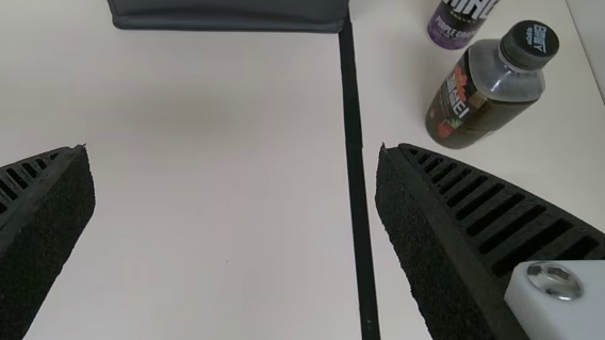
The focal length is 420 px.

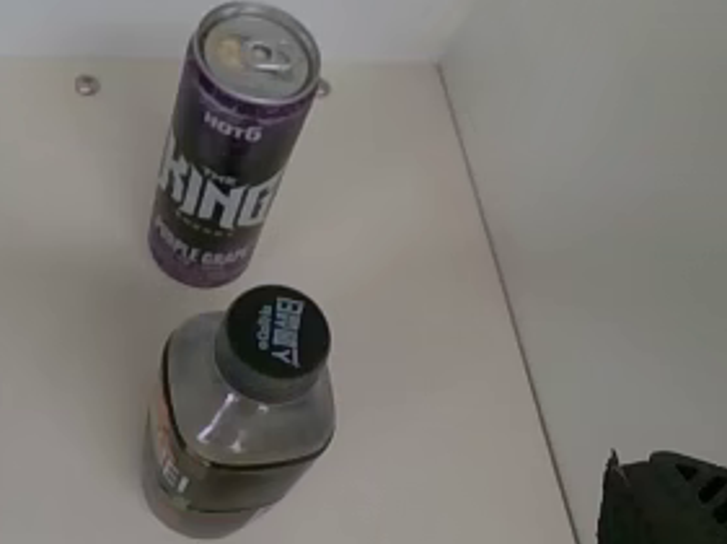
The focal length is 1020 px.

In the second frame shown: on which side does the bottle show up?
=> left
